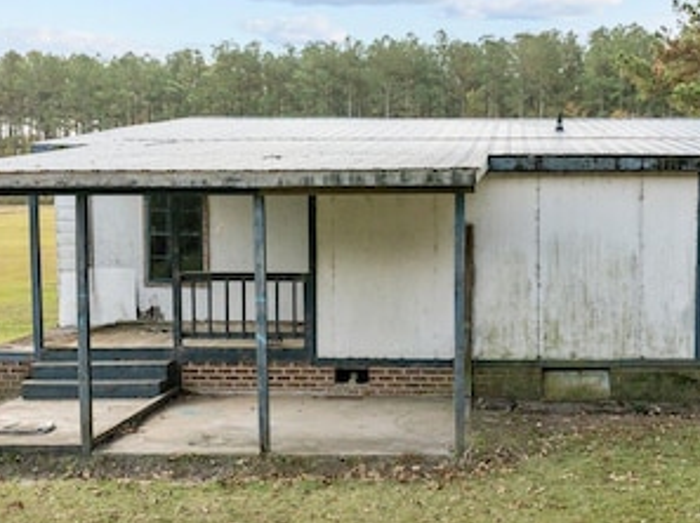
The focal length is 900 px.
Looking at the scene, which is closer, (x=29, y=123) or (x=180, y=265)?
(x=180, y=265)

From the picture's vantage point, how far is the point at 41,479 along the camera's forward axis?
827cm

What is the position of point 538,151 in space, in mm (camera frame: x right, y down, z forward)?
(2177, -1264, 10159)

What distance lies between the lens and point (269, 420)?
30.4 feet

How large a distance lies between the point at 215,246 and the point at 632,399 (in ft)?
18.1

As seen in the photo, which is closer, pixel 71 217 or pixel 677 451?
pixel 677 451

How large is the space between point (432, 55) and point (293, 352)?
58686 millimetres

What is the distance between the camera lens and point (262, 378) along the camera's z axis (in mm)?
8294

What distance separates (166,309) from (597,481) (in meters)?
6.85

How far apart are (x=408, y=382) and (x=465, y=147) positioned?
9.41ft

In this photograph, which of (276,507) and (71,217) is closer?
(276,507)

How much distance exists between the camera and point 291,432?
9.13m

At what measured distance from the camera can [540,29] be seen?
64255mm

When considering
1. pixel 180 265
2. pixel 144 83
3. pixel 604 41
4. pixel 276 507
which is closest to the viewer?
pixel 276 507

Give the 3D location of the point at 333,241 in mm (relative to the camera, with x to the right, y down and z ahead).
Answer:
(-161, -231, 10673)

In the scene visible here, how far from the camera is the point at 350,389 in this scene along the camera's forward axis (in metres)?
10.7

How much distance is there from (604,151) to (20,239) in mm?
33904

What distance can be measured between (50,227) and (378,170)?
4221cm

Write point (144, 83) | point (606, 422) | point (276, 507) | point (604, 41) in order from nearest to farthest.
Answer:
1. point (276, 507)
2. point (606, 422)
3. point (604, 41)
4. point (144, 83)

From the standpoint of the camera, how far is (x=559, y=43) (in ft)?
199

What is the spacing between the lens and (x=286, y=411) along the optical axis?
10007 mm

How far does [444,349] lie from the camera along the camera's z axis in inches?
414

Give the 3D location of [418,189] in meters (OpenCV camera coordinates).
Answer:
(0.63, -0.65, 8.10)
